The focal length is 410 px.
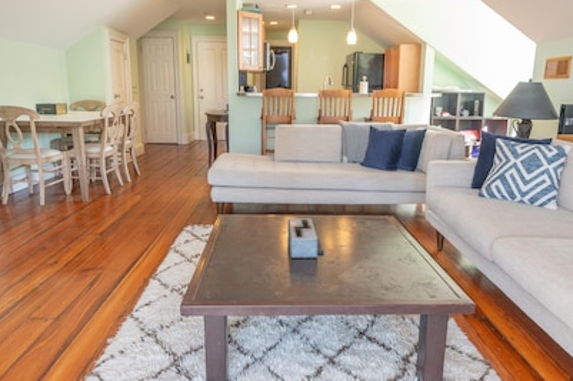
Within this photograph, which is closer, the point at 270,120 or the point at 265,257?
the point at 265,257

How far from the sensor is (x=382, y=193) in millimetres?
3390

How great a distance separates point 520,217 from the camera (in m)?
2.19

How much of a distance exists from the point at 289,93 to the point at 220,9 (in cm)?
255

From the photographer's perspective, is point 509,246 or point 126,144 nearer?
point 509,246

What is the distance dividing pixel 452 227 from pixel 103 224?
8.60 ft

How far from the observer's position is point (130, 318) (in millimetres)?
1990

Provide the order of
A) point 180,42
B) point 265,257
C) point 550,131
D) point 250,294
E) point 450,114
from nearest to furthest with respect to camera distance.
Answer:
point 250,294 → point 265,257 → point 550,131 → point 450,114 → point 180,42

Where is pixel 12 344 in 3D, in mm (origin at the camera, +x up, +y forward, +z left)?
(-660, 1811, 1182)

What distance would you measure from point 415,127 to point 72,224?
310 cm

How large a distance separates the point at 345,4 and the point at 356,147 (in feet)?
10.4

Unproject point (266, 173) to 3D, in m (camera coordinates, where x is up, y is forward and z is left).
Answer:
(0.15, 3.37, 0.16)

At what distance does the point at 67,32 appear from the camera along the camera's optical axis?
16.2ft

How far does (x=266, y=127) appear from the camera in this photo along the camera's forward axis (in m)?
5.07

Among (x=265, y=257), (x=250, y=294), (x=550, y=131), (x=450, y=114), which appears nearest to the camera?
(x=250, y=294)

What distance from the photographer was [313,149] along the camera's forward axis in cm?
390

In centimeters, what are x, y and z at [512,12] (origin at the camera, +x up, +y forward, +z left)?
(164, 367, -207)

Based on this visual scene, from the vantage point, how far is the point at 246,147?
525cm

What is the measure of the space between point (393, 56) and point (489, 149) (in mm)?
3933

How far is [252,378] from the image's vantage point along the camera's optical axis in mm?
1598

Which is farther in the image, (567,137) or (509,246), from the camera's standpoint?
(567,137)

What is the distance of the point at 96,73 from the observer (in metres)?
5.43

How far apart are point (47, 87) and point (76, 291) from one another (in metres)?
3.76
